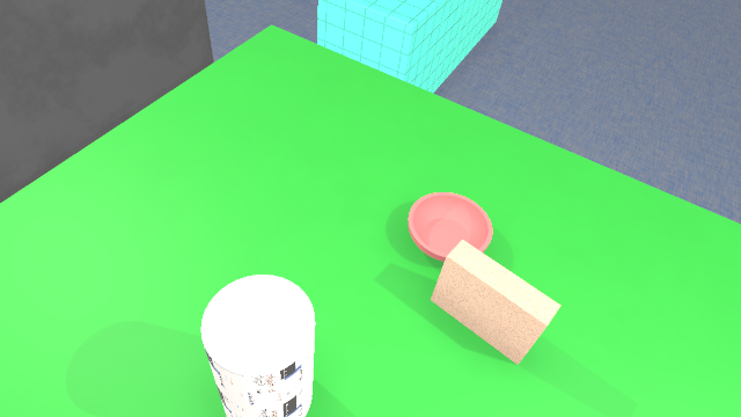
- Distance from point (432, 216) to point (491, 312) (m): 0.13 m
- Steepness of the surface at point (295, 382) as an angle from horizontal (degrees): 90 deg
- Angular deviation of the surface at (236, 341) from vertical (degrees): 90 deg
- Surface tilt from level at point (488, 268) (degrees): 0 deg
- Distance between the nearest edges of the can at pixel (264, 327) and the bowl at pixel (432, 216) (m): 0.15 m
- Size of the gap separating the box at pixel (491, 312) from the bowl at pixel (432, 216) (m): 0.01 m
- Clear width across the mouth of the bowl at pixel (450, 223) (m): 0.07 m
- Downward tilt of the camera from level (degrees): 49 deg
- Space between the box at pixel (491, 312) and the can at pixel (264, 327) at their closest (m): 0.13 m
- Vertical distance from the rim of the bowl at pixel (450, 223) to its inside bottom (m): 0.02 m
